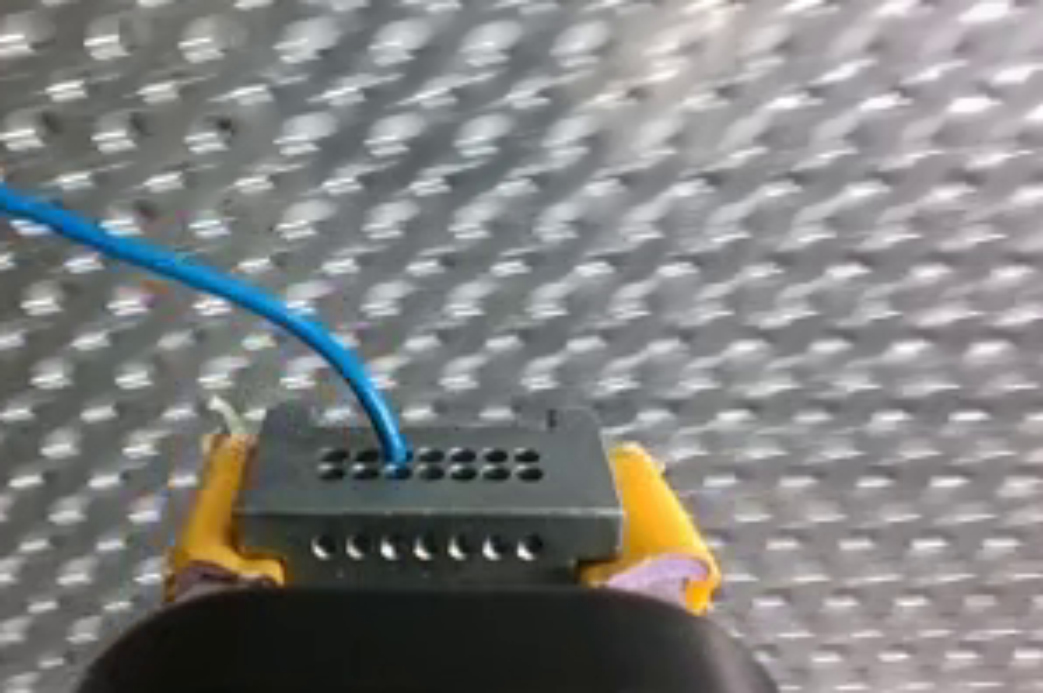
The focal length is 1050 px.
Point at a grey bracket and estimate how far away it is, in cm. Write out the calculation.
Pixel: (498, 512)
Edge pixels: (243, 495), (614, 495)
Apparent span = 614 - 243 = 371 px
Actual span ≈ 4.3 cm
Depth = focal length * actual span / apparent span = 1050 * 4.3 / 371 = 12.2 cm
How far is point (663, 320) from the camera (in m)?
0.256
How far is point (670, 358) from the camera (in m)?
0.261
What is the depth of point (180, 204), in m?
0.240
